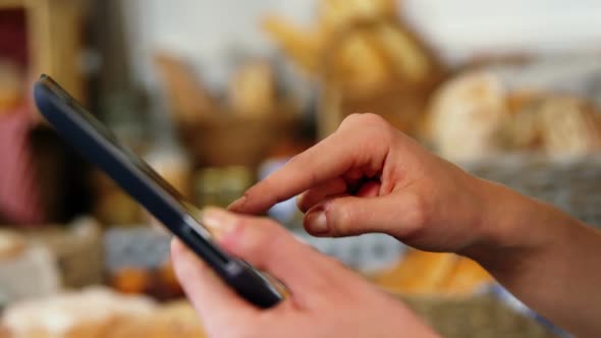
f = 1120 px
the black tablet located at (146, 187) depth estimate: 59.9 centimeters
the black tablet located at (146, 187) tip-to-tip length: 17.5 centimeters
